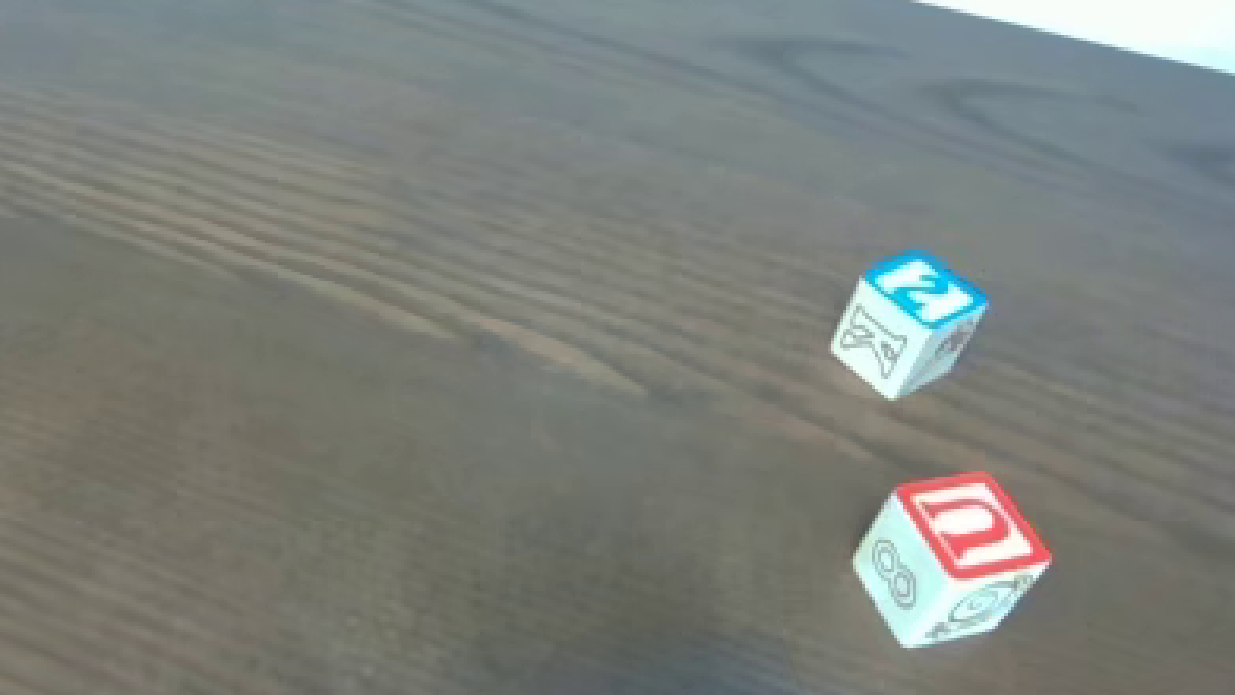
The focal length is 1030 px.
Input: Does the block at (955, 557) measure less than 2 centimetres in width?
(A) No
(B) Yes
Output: A
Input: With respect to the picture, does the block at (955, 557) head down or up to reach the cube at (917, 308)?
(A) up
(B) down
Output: A
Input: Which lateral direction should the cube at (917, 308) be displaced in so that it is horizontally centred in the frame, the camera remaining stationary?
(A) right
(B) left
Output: B
